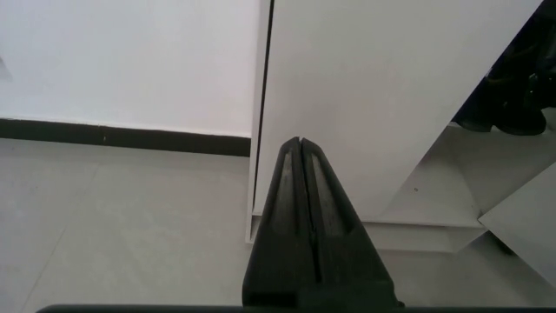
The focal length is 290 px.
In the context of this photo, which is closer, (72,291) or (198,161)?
(72,291)

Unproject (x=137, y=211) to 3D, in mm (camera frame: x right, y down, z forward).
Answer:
(-322, 118, 652)

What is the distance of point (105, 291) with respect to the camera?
551 mm

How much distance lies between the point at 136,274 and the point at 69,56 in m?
0.472

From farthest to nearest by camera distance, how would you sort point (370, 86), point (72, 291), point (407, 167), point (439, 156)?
point (439, 156) > point (72, 291) > point (407, 167) > point (370, 86)

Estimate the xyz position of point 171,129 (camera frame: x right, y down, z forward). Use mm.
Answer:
(-268, -78, 717)

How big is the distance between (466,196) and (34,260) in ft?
3.052

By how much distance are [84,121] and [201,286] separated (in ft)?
1.622

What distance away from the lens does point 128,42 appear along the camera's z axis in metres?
0.561

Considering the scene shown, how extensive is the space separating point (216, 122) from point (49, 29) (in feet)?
1.216

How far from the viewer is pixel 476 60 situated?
30.1 centimetres

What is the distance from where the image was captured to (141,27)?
541 millimetres

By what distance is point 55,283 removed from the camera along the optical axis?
0.551 metres

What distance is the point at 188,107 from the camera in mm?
671

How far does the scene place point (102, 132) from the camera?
0.710 m

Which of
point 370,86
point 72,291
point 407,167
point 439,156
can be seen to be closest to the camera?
point 370,86

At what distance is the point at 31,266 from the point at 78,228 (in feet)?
0.332

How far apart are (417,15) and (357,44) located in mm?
59

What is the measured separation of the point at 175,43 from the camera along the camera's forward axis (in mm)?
562

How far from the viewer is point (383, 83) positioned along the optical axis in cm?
32.2

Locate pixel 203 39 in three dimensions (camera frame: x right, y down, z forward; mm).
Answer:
(-145, -240, 558)

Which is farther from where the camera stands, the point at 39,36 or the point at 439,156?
the point at 439,156

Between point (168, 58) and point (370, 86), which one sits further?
point (168, 58)
